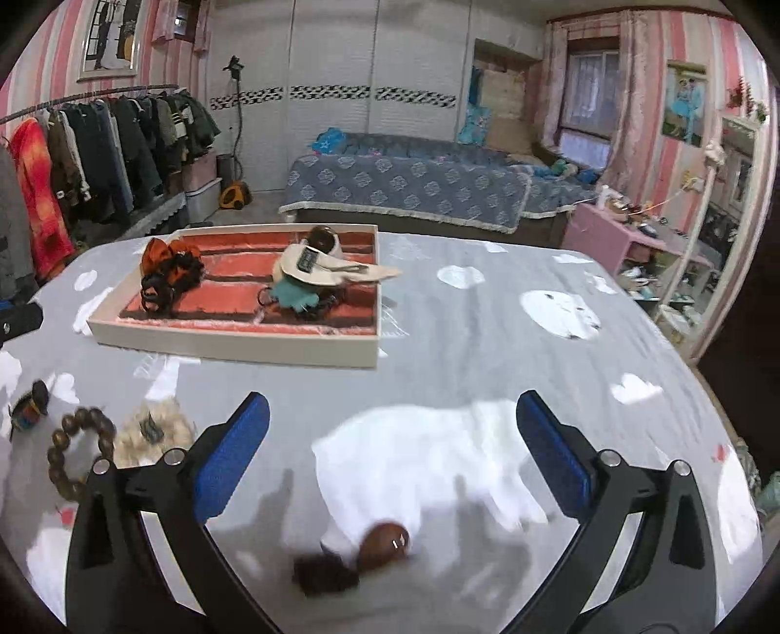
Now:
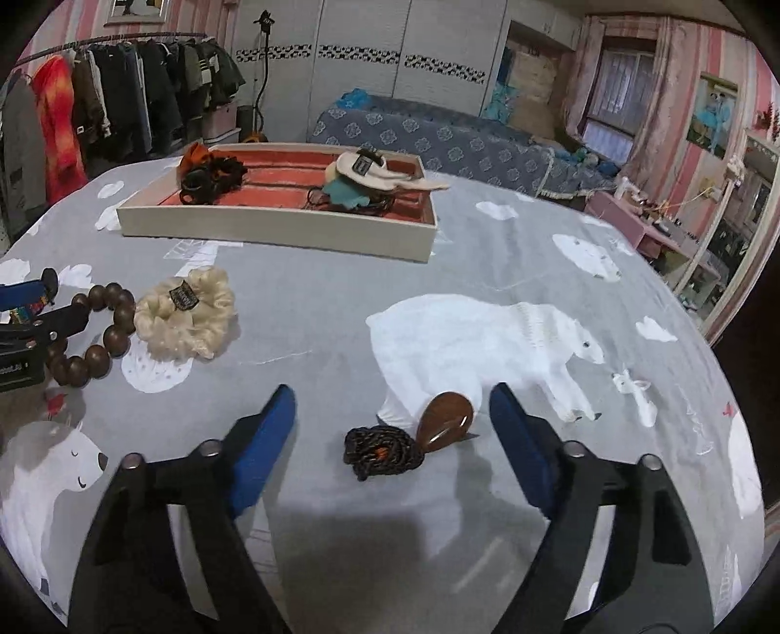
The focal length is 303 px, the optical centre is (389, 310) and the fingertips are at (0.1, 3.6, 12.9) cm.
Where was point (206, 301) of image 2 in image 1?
[169, 435]
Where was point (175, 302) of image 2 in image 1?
[145, 436]
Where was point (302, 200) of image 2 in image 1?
[256, 299]
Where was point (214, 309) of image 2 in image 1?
[176, 442]
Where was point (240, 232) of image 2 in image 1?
[197, 350]
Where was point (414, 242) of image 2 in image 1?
[359, 353]
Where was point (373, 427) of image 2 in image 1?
[316, 555]
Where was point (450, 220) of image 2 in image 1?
[408, 303]
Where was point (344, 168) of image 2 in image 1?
[289, 267]
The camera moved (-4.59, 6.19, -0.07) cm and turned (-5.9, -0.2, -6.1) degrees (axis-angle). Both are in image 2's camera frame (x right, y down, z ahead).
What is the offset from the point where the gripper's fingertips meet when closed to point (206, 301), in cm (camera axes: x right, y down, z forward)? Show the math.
Match in image 1: (169, 435)
Lens distortion: too large to triangulate
Depth by eye ~ 16.9 cm
Right of the camera ~ -11.8 cm
Down from the camera ~ -0.6 cm
From the fingertips = (right, down, depth) - fingertips = (-11.8, -0.6, 16.9) - (0.1, 3.6, 12.9) = (-11.9, -4.2, 4.0) cm
Between the fingers? no
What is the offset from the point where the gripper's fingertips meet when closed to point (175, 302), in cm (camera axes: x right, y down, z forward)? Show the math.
Match in image 1: (145, 436)
Lens distortion: too large to triangulate
Depth by eye ~ 16.0 cm
Right of the camera ~ -13.9 cm
Down from the camera ~ -0.5 cm
From the fingertips = (right, down, depth) - fingertips = (-13.9, -0.5, 16.0) - (0.1, 3.6, 12.9) = (-14.0, -4.1, 3.1) cm
Between the fingers? no
